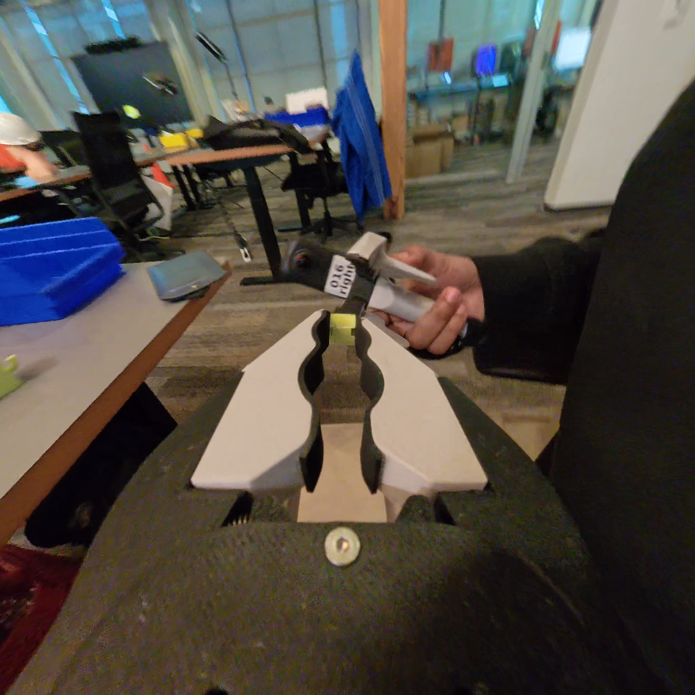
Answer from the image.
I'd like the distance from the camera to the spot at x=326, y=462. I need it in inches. 14.9
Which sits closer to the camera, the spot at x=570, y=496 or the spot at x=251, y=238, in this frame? spot at x=570, y=496
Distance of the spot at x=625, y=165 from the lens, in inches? 82.2
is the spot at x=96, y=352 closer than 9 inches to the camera No
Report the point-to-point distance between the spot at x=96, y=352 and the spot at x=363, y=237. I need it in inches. 15.8
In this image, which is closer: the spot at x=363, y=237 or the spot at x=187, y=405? spot at x=363, y=237
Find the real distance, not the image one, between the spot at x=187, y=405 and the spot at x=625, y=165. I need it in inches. 125.6
